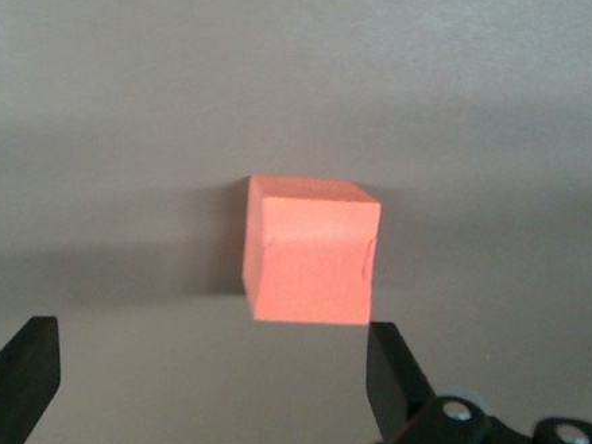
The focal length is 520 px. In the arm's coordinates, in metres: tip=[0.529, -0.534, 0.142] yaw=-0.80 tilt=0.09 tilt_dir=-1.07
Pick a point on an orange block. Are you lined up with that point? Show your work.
Orange block: pixel (310, 227)
Going straight down, the gripper lands at: (209, 232)
Gap right in the image ≈ 0.049 m
Gap up in the image ≈ 0.017 m
Image right, in the arm's axes = (cos(yaw), sin(yaw)) = (cos(-0.80), sin(-0.80)) = (0.697, -0.717)
Image up, in the arm's axes = (-sin(yaw), cos(yaw)) = (0.717, 0.697)
Move = gap right × image right + gap up × image up = 0.049 × (0.697, -0.717) + 0.017 × (0.717, 0.697) = (0.046, -0.023) m
Goal = tip + move = (0.529, -0.534) + (0.046, -0.023) = (0.575, -0.557) m
Length of the move = √(0.046² + (-0.023)²) = 0.051 m
Lined up (within 0.02 m)? 0.051 ≥ 0.02, so no
